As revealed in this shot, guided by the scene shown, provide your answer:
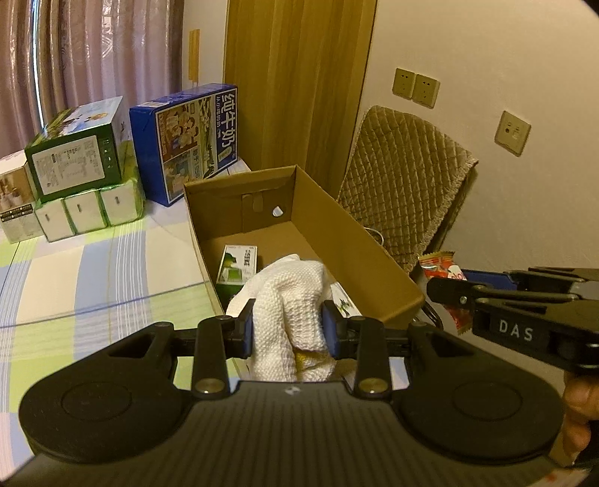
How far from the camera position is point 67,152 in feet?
1.249

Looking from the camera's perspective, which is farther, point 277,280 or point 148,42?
point 148,42

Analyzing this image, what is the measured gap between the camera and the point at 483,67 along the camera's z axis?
0.487m

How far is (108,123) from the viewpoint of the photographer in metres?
0.398

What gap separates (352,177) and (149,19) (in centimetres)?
128.5

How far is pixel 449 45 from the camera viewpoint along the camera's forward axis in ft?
1.780

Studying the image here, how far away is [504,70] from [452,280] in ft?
2.156

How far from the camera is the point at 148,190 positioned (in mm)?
584

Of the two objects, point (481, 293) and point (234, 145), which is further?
point (234, 145)

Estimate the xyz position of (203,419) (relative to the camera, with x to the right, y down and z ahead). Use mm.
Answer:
(-19, 38, 48)

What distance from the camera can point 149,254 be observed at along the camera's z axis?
1.558 ft

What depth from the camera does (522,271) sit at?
0.494 feet

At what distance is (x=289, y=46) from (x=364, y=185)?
1.694 feet

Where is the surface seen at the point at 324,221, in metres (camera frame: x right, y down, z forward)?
(0.054, -0.026, 0.464)

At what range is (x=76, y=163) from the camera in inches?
15.92

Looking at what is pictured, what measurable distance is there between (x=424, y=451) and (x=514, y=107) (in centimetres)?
74.7

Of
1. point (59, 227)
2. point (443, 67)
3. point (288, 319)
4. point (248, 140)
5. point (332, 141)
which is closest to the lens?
point (288, 319)

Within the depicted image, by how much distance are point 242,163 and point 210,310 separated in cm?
49.5

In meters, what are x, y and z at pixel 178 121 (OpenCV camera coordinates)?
(-0.237, -0.242, 0.514)

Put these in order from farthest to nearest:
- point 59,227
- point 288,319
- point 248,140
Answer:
point 248,140 → point 59,227 → point 288,319

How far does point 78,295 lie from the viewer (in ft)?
1.232

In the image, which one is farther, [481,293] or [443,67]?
[443,67]

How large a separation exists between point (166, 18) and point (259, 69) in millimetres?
868
